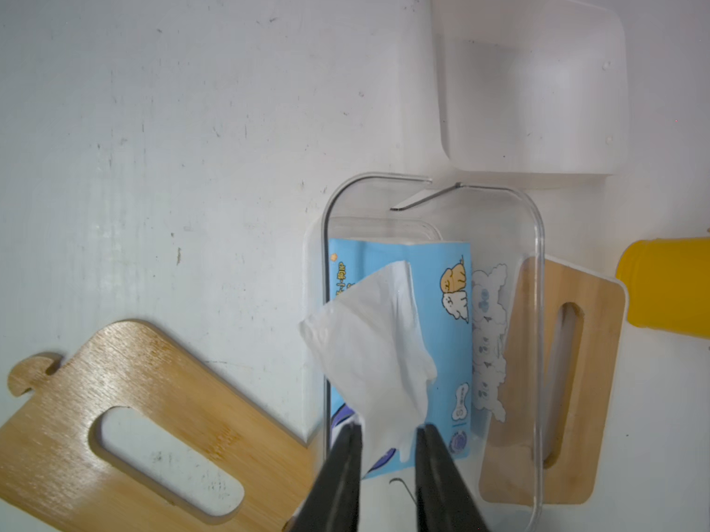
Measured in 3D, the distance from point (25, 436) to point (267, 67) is 26 cm.
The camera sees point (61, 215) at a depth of 21 cm.
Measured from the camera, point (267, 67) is 23 cm away.
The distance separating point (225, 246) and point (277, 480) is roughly 16 cm.
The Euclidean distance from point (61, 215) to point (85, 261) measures 3 cm.
